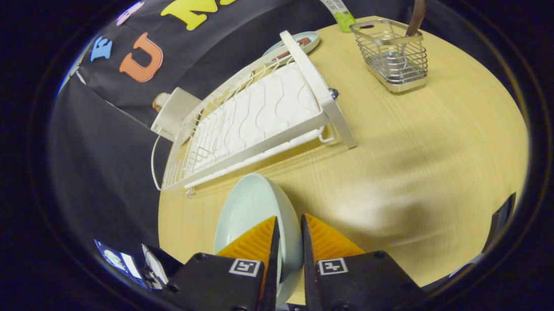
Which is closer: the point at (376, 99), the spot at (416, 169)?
The spot at (416, 169)
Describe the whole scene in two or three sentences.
A gripper with orange-yellow and black fingers reaches toward a pale green dish on a light wood-coloured table. A white dish rack stands in the middle, with a metal wire basket off to its right and another dish behind it. Dark fabric-like material with colourful letters on it fills the background.
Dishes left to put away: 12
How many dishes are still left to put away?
There are 12 dishes left to put away.
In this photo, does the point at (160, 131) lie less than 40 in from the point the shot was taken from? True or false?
True
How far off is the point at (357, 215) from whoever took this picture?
About 5.5 in
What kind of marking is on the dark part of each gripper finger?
Each one carries a square black-and-white marker that looks like a printed code.
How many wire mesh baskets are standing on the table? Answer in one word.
One
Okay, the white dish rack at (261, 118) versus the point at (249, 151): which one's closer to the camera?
The point at (249, 151)
